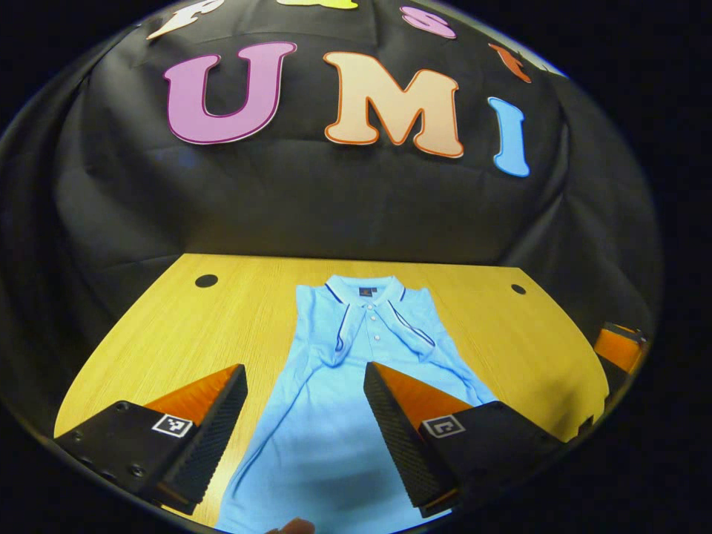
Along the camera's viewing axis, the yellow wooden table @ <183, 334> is 306 millimeters out.
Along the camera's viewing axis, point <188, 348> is 283 millimeters out.
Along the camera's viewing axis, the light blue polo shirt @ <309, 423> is 222 millimeters out.
